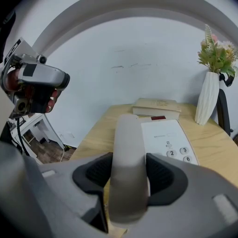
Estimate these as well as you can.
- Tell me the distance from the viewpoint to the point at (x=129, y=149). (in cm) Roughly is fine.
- 11 cm
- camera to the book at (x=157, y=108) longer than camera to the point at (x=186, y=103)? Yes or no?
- no
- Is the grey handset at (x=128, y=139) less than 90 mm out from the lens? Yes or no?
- no
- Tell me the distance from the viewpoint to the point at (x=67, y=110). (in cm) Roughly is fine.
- 69 cm
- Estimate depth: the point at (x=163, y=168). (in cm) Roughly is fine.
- 6 cm
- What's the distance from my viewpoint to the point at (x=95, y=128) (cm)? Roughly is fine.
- 32 cm
